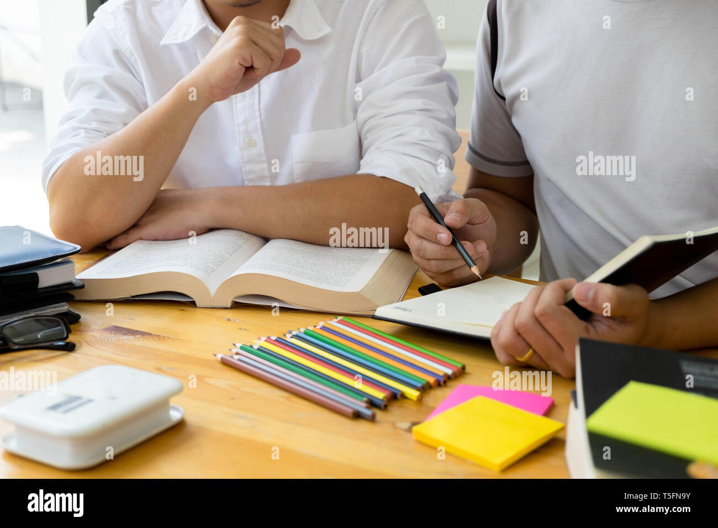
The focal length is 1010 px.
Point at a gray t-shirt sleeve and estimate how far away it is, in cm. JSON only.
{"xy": [492, 119], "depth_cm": 117.6}
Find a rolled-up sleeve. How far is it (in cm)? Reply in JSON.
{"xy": [95, 93], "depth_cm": 119.2}
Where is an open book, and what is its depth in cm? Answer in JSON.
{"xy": [251, 272], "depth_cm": 93.3}
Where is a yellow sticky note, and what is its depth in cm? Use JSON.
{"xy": [487, 432], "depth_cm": 72.0}
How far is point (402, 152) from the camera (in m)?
1.115
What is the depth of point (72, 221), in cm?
109.3
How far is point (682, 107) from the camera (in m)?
1.002
